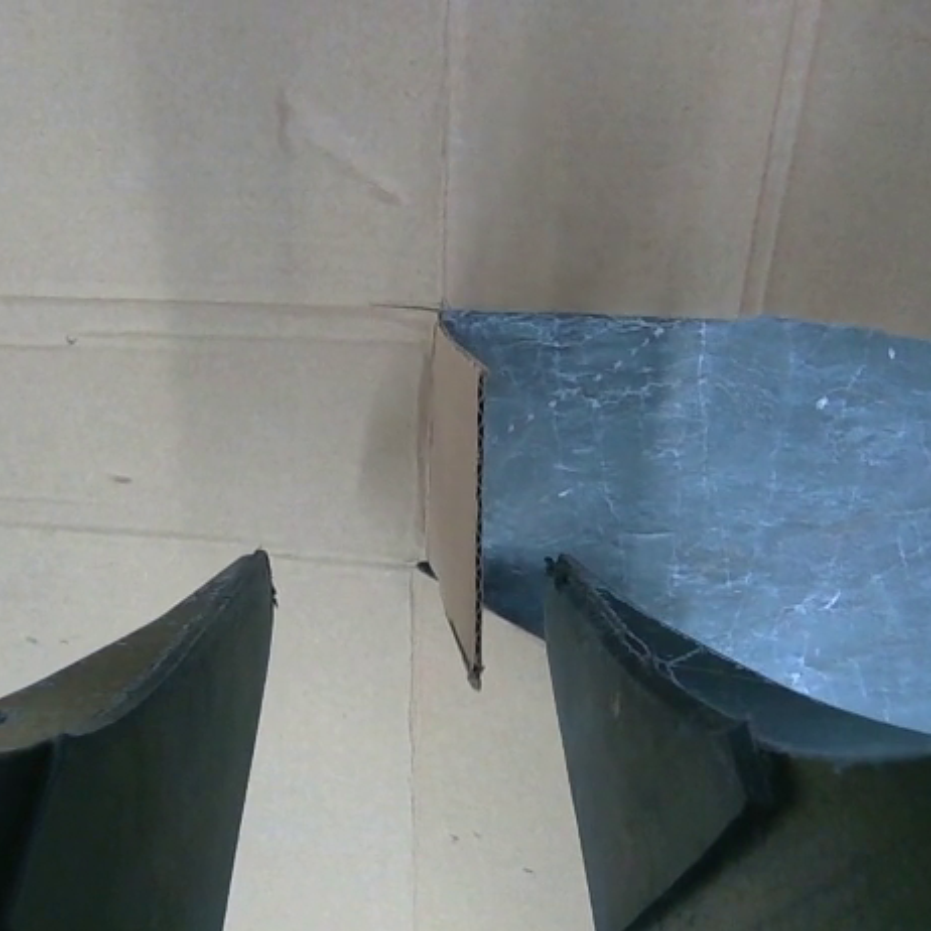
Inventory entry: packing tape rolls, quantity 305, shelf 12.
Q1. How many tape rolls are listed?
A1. The entry lists 305 rolls of packing tape.

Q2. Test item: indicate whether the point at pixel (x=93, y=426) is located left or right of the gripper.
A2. left

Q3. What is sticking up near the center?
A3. It is a cut flap of brown corrugated cardboard.

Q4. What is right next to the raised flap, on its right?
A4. A scuffed, blue-grey surface is just to the right of the flap.

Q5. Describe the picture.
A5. Two dark gripper fingers reach over creased brown cardboard with a raised flap in the middle and a scuffed blue-grey surface to its right.

